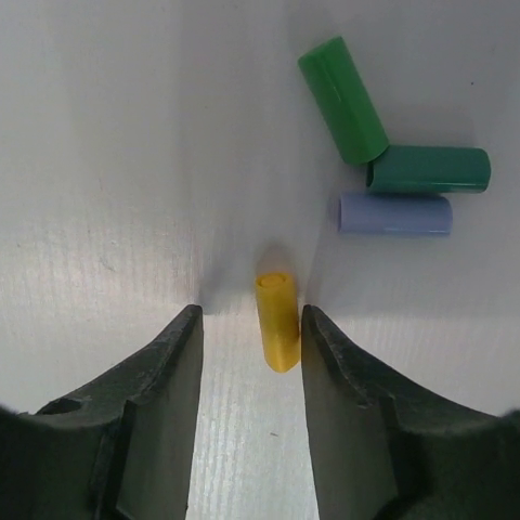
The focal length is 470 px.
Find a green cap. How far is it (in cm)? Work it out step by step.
Pixel: (328, 67)
Edges: (318, 46), (371, 159)
Size in the image = √((371 − 318)² + (159 − 46)²) = 125 px
True size ≈ 3.0 cm
Distance = focal length × true size / size in the image = 470 × 3.0 / 125 = 11.3 cm
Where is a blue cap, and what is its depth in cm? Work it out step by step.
Pixel: (373, 213)
Edges: (339, 212), (451, 215)
Size in the image = √((451 − 339)² + (215 − 212)²) = 112 px
True size ≈ 3.0 cm
Distance = focal length × true size / size in the image = 470 × 3.0 / 112 = 12.6 cm
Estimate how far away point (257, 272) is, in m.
0.146
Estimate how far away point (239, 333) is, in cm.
15.6
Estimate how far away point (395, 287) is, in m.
0.144
